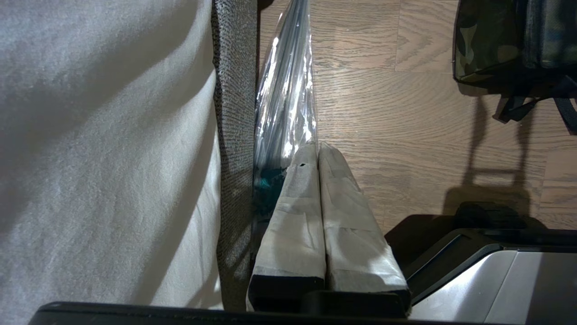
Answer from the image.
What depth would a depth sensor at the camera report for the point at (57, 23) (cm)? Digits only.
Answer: 9.1
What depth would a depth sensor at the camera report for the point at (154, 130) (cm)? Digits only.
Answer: 15.7
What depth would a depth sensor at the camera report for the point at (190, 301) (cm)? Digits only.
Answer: 19.6
